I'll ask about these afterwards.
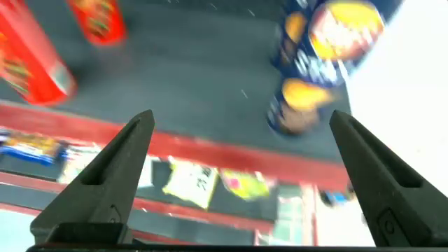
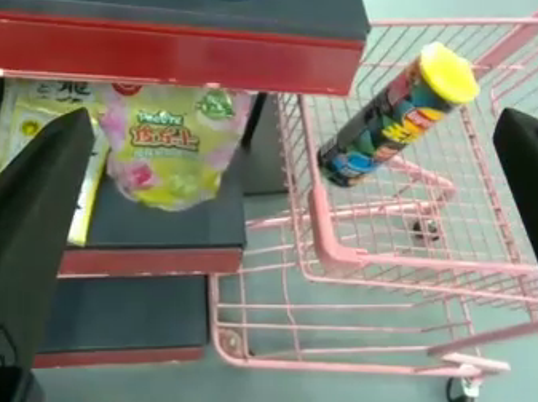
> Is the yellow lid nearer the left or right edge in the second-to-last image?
right
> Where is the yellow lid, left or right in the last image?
right
